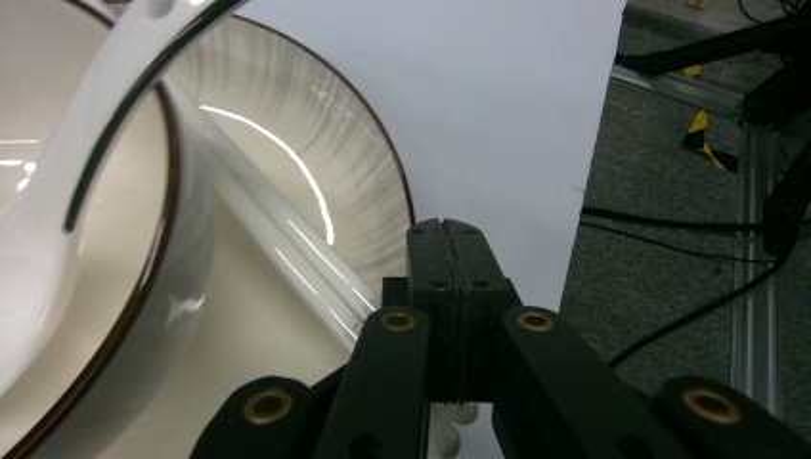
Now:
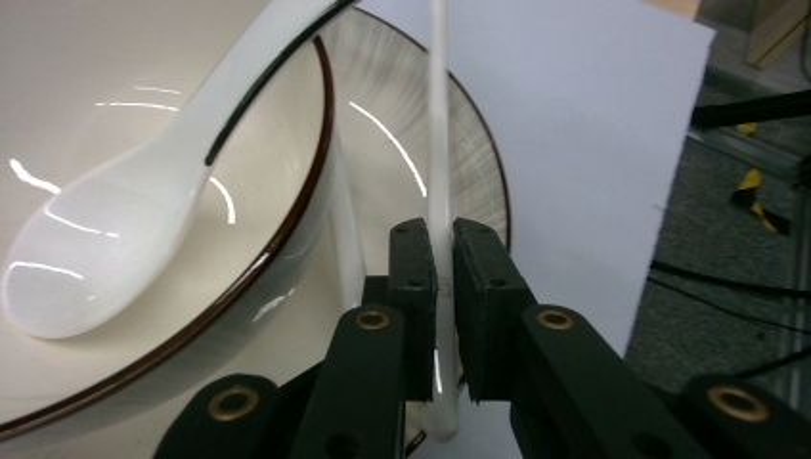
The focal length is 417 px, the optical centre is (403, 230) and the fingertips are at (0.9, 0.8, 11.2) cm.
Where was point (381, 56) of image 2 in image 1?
[277, 68]
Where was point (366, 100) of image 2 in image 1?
[269, 114]
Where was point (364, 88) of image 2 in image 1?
[265, 102]
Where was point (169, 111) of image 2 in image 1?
[27, 166]
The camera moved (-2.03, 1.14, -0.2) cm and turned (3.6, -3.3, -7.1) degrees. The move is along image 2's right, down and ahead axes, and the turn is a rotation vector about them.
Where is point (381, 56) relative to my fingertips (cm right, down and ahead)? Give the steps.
In image 1: (277, 68)
Lens distortion: small
With the camera's turn undone = (277, 68) rotated by (-3.6, 3.3, 7.1) degrees = (324, 87)
Parallax in x = 324 - 381 = -57 px
Pixels from centre = 324 - 403 = -79 px
Depth = (focal length * move right - pixels from centre * move ahead) / parallax = (417 * (-2.03) - (-79) * (-0.2)) / (-57) = (-846.51 - 15.8) / (-57) = -862.31 / (-57) = 15.1 cm
Right of the camera = (x - centre x) * depth / focal length = (381 - 403) * 15.1 / 417 = -0.8 cm
Down from the camera = (y - centre y) * depth / focal length = (56 - 230) * 15.1 / 417 = -6.3 cm
Offset = (right, down, depth) - fingertips = (-0.8, -6.3, 15.1) - (0.9, 0.8, 11.2) = (-1.7, -7.1, 3.9) cm
Is that point where the fingertips would close? no
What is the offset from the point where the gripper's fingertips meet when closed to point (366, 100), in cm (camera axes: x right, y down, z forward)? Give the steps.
In image 1: (269, 114)
Lens distortion: small
With the camera's turn undone = (269, 114) rotated by (-3.6, 3.3, 7.1) degrees = (310, 130)
Parallax in x = 310 - 366 = -56 px
Pixels from centre = 310 - 403 = -93 px
Depth = (focal length * move right - pixels from centre * move ahead) / parallax = (417 * (-2.03) - (-93) * (-0.2)) / (-56) = (-846.51 - 18.6) / (-56) = -865.11 / (-56) = 15.4 cm
Right of the camera = (x - centre x) * depth / focal length = (366 - 403) * 15.4 / 417 = -1.4 cm
Down from the camera = (y - centre y) * depth / focal length = (100 - 230) * 15.4 / 417 = -4.8 cm
Offset = (right, down, depth) - fingertips = (-1.4, -4.8, 15.4) - (0.9, 0.8, 11.2) = (-2.3, -5.6, 4.2) cm
Is that point where the fingertips would close? no
